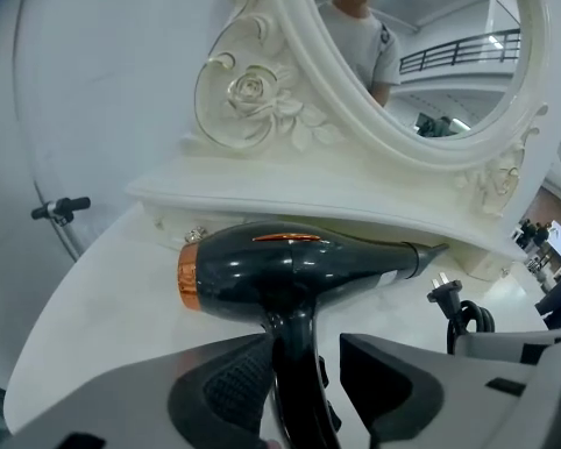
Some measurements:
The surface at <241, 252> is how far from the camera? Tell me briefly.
The camera is separated from the surface at <241, 252> by 110 mm.

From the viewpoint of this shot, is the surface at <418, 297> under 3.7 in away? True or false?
False.

